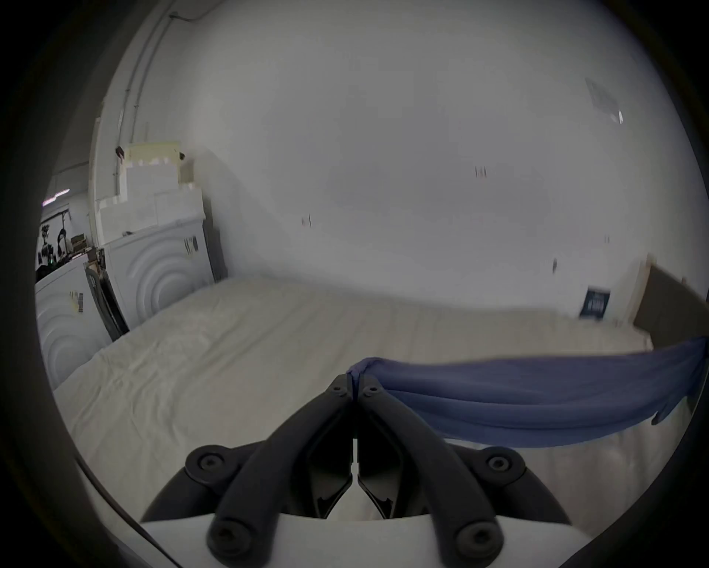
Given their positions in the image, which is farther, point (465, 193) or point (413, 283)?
point (413, 283)

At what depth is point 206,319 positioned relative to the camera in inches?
22.77

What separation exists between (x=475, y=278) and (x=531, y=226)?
0.277 m

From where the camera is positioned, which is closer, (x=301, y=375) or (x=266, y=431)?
(x=266, y=431)

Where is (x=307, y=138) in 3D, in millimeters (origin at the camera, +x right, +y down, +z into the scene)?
(-184, -566, 671)

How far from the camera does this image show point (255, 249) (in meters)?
0.969

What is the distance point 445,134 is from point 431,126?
0.051m

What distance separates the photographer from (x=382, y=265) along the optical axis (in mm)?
770

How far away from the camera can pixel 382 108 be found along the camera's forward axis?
1.783 ft

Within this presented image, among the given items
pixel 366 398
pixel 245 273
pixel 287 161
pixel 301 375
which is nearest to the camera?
pixel 366 398

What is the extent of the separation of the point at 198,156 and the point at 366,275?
4.140 feet

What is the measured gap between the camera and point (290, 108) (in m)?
0.635

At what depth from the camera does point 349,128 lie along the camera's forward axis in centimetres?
61.0

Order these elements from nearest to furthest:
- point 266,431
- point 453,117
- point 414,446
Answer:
point 414,446 < point 266,431 < point 453,117

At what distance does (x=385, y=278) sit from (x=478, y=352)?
436 mm

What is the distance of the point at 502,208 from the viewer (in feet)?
1.774

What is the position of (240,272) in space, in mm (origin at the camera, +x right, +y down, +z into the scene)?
(-650, -70, 1077)

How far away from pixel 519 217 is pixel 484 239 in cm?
14.9

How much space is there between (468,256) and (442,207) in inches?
7.35

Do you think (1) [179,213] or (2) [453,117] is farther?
(1) [179,213]

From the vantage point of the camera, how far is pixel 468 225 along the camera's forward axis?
605 mm

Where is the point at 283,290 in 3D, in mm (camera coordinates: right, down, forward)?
(-281, 24, 785)

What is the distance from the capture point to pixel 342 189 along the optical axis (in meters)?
0.710
